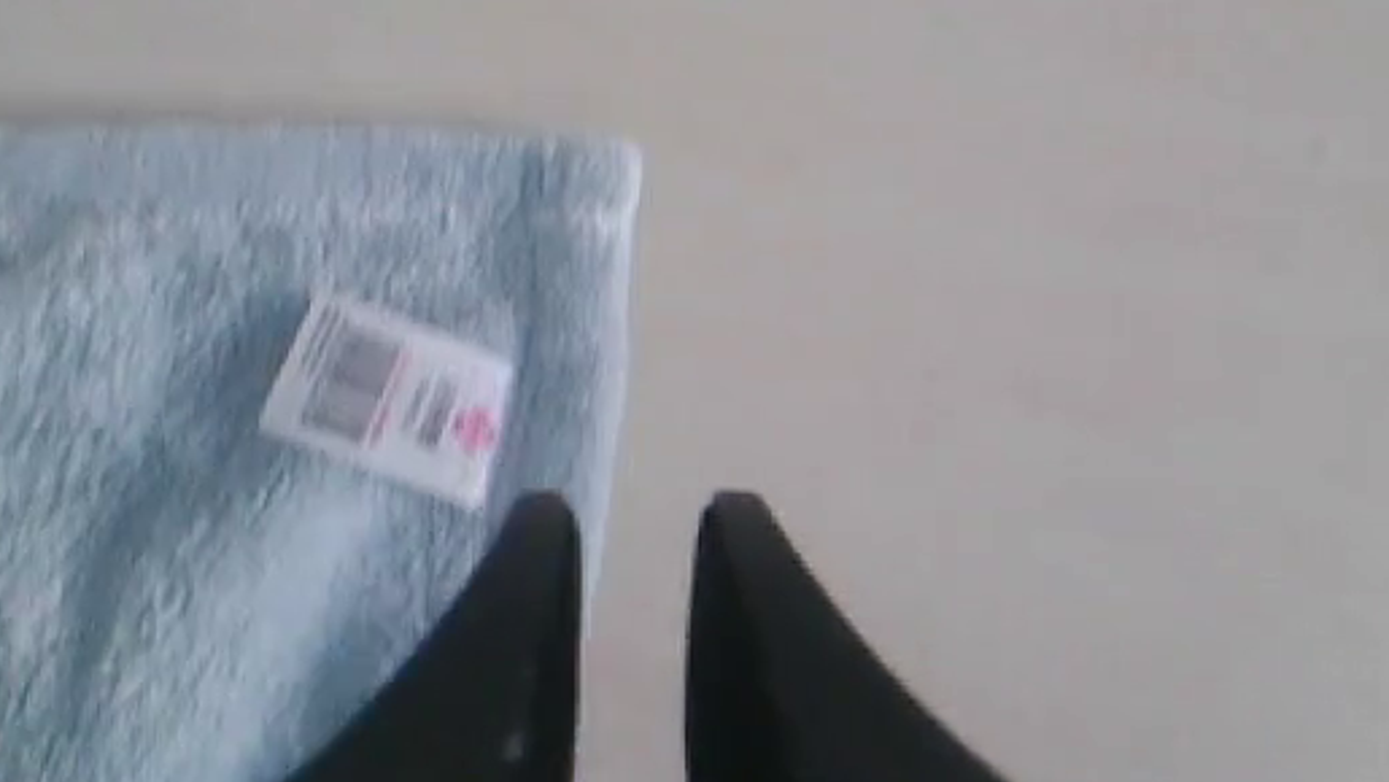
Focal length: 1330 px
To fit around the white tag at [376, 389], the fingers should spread 1 in.
